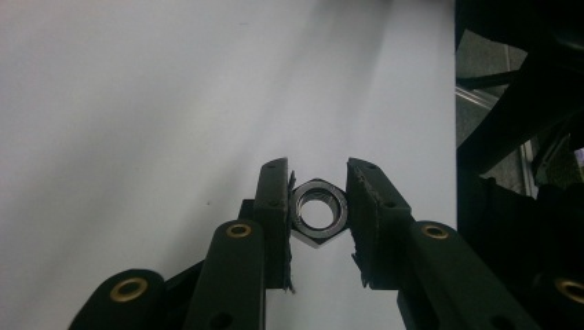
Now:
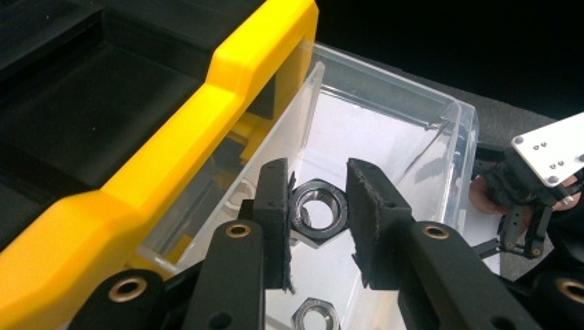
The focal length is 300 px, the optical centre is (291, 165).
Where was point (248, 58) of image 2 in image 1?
out of view
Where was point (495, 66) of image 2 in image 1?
out of view
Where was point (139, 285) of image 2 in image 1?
on the gripper
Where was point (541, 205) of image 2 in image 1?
out of view
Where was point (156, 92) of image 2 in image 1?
out of view
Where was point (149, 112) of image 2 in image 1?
out of view
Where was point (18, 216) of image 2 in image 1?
out of view
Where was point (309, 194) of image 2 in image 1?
moved
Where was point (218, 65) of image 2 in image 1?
out of view
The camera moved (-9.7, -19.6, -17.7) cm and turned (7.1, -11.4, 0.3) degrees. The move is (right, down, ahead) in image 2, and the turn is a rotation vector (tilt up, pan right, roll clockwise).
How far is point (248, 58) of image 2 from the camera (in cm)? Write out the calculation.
Same point in image 1: out of view, so can't triangulate
Estimated depth ≈ 10.4 cm
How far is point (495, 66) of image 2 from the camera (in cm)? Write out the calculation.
Same point in image 1: out of view, so can't triangulate
Estimated depth ≈ 123.2 cm
